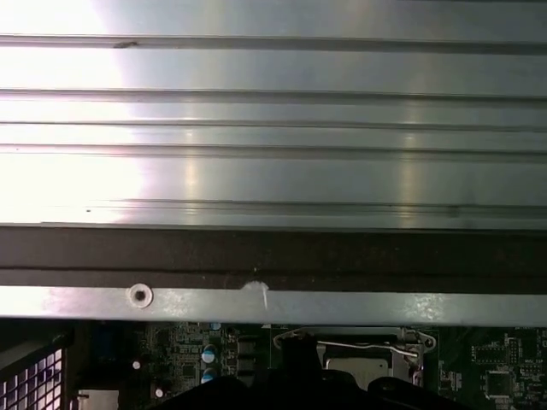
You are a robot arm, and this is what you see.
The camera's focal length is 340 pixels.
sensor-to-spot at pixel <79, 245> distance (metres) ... 0.067
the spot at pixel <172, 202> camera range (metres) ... 0.241
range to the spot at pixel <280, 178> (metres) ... 0.239
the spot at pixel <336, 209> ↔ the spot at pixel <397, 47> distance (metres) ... 0.122
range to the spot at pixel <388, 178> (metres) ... 0.236
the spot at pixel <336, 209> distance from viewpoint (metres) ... 0.240
